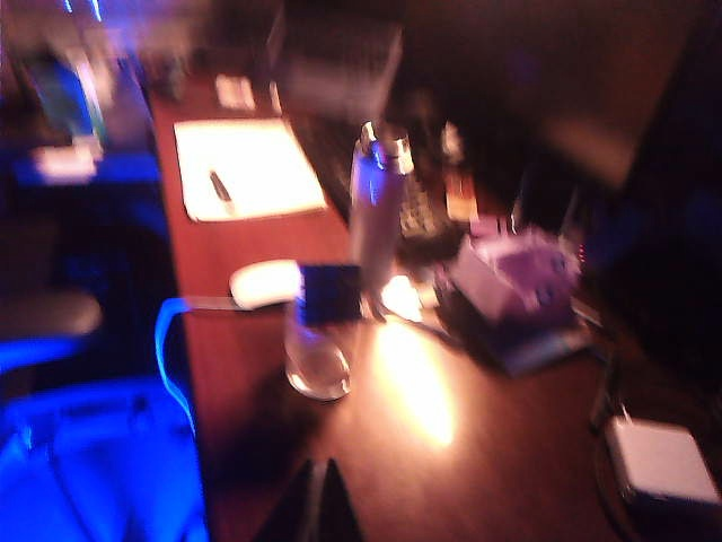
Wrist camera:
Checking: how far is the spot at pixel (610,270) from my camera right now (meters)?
0.741 metres

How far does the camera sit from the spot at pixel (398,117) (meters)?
1.011 metres

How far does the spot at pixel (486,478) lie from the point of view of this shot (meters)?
0.485 metres

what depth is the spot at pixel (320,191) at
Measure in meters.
0.881 metres

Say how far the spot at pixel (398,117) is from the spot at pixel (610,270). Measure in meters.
0.496 metres

